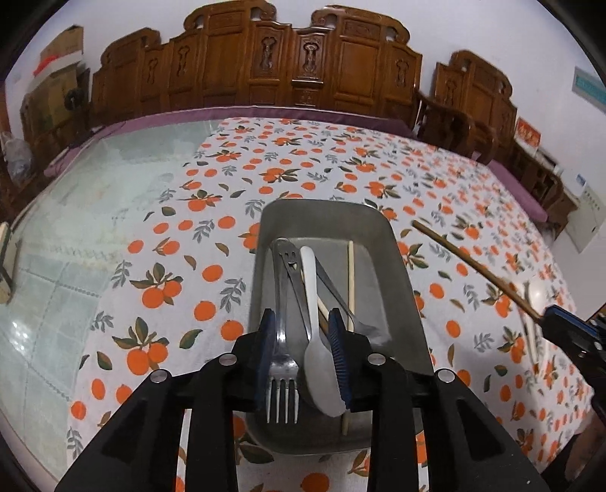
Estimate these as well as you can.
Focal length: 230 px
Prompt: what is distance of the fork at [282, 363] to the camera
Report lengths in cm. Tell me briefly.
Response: Maybe 17.1 centimeters.

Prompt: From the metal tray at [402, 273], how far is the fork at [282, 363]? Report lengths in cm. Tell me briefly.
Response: Estimated: 12.2 centimeters.

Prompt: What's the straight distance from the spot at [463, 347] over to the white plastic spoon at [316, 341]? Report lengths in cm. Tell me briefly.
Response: Looks like 16.0 centimeters.

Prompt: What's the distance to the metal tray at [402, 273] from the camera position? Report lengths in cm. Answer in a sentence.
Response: Its depth is about 18.1 centimeters.

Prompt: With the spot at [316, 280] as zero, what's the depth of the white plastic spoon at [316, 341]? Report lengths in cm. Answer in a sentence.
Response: That's about -5.1 centimeters.

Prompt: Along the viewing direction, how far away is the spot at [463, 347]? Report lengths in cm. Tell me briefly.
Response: 18.8 centimeters.

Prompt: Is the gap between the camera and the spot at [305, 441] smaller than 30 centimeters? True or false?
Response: true

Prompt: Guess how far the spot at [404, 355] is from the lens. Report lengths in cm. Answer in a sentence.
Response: I'd say 16.4 centimeters.

